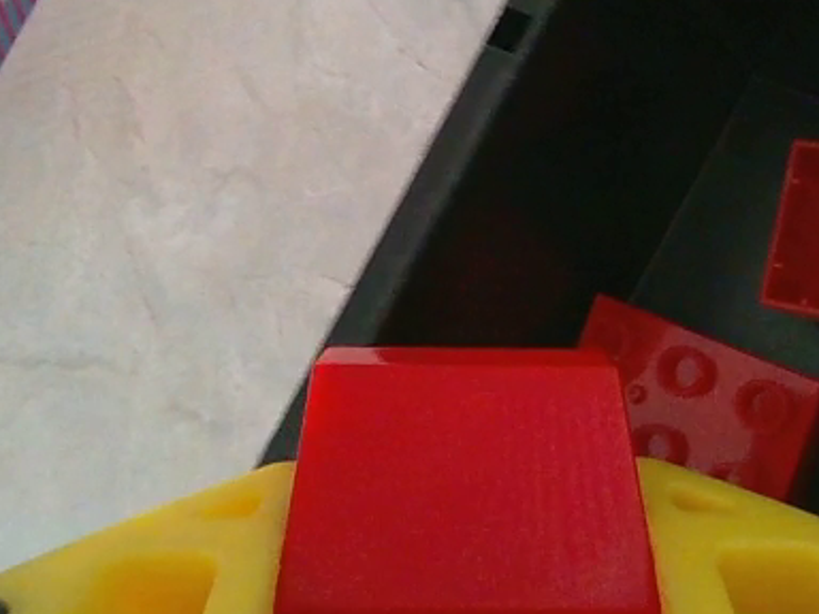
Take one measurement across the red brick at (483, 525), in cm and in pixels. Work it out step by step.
True size ≈ 2.9 cm
Edges: (288, 525), (645, 525)
Apparent size = 645 − 288 = 357 px
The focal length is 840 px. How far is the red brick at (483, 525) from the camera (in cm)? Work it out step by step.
Depth = focal length × true size / apparent size = 840 × 2.9 / 357 = 6.8 cm
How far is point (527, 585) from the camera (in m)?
0.064
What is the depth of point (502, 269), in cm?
14.9
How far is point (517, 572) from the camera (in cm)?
6.5
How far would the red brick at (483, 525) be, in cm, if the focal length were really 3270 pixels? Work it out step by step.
Depth = focal length × true size / apparent size = 3270 × 2.9 / 357 = 26.6 cm
